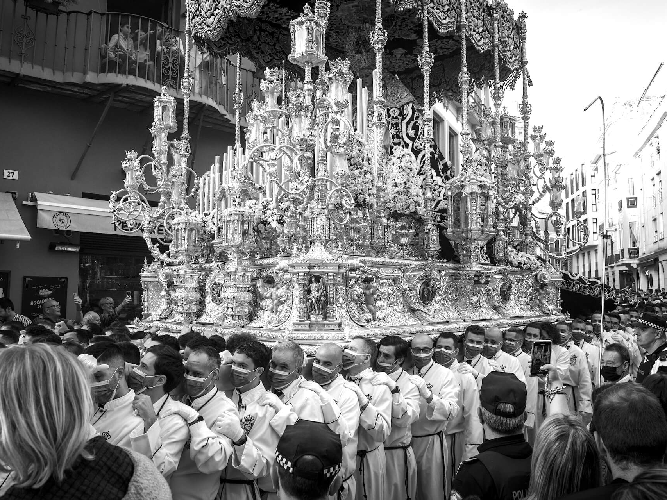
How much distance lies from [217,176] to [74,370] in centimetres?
862

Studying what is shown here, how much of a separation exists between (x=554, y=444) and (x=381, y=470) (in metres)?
2.49

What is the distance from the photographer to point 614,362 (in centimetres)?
441

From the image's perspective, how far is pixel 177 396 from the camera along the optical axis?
367 centimetres

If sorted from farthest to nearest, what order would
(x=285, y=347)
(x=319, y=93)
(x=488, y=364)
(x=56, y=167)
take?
(x=56, y=167), (x=319, y=93), (x=488, y=364), (x=285, y=347)

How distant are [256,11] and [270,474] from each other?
7140mm

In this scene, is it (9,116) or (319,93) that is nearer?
(319,93)

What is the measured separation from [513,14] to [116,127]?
1096 cm

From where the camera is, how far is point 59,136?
1487 centimetres

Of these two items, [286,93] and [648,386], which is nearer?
[648,386]

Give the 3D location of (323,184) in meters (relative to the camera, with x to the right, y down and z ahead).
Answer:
(-0.12, -0.82, 6.92)

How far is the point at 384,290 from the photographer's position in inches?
301

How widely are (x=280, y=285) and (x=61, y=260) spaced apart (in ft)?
31.5

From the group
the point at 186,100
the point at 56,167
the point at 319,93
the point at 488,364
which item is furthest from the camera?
the point at 56,167

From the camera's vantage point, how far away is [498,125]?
10177 millimetres

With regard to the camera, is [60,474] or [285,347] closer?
[60,474]

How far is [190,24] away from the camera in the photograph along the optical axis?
9762 mm

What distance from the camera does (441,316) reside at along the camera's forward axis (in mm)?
8341

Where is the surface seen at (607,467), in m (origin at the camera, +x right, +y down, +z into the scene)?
(1.30, 1.03, 2.62)

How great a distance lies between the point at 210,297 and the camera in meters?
9.03

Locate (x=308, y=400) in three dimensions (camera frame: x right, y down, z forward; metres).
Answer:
(-0.18, 1.05, 3.88)

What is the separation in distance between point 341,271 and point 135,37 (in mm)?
11335

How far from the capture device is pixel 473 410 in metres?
5.03
